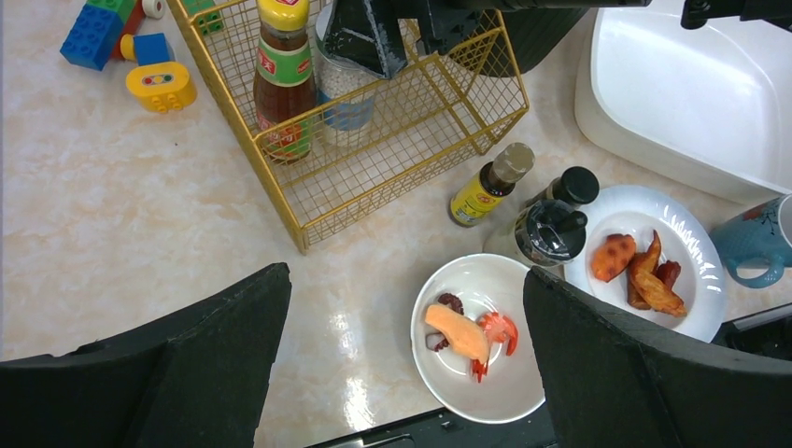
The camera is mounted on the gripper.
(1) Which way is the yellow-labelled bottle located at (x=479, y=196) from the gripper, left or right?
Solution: Right.
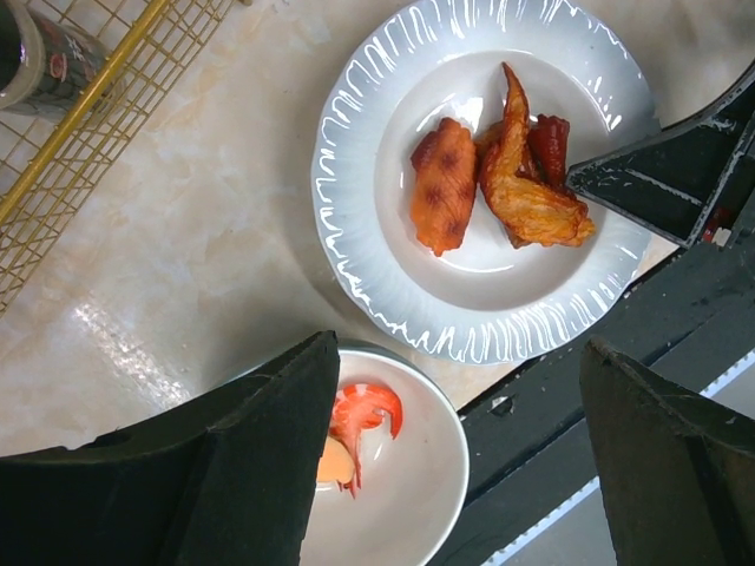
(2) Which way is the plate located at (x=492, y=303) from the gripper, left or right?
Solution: Right.
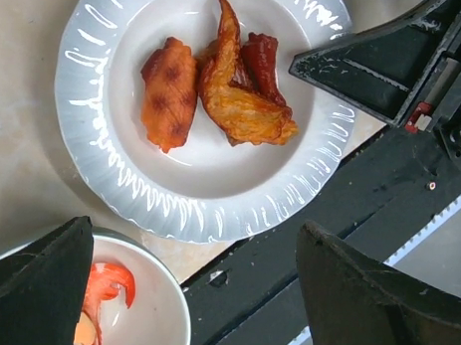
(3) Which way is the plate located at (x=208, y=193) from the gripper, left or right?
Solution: Right.
